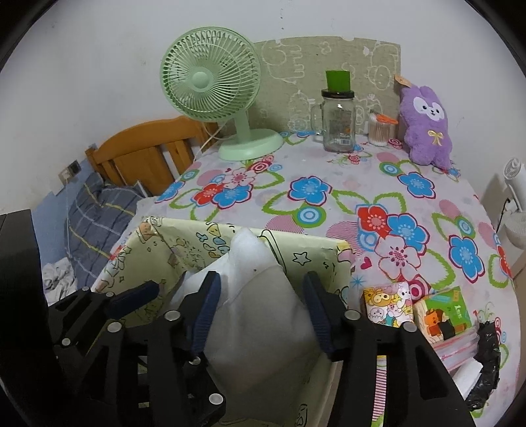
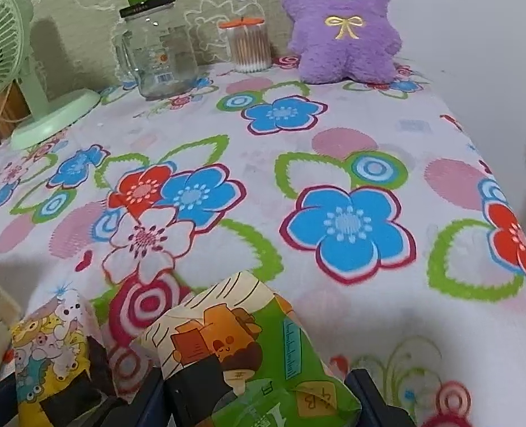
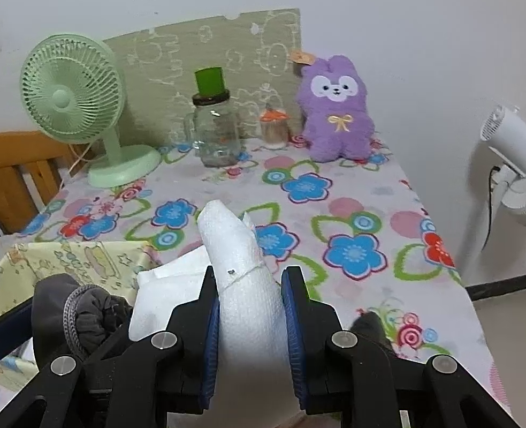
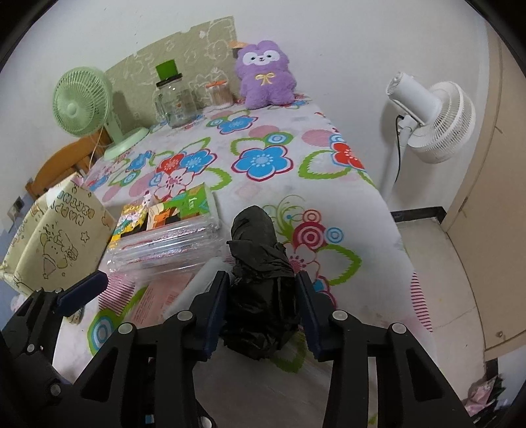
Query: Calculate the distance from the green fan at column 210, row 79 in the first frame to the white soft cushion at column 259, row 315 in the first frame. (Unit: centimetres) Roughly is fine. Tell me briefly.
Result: They're about 38 cm apart.
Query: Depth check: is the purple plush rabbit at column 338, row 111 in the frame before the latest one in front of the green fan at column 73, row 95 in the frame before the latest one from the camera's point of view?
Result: No
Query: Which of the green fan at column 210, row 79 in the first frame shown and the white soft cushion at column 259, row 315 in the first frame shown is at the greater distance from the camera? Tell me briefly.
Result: the green fan
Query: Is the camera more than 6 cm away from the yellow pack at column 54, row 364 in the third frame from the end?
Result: Yes
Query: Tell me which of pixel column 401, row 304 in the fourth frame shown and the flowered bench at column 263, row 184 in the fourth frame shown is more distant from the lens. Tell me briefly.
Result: The flowered bench at column 263, row 184 in the fourth frame shown lies farther out.
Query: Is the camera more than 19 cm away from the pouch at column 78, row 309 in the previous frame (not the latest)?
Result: No
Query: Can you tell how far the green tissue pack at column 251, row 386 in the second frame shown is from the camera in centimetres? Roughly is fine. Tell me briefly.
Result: That's 10 cm.
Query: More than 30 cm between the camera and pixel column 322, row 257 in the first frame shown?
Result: No
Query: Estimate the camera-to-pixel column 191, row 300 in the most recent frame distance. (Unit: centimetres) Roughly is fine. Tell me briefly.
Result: I'd say 13 cm.
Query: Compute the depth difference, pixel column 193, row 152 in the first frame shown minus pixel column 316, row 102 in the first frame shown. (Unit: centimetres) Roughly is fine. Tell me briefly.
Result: Pixel column 193, row 152 in the first frame shown is farther by 24 cm.
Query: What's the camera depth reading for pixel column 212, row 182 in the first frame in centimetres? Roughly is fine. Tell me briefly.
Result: 41 cm.
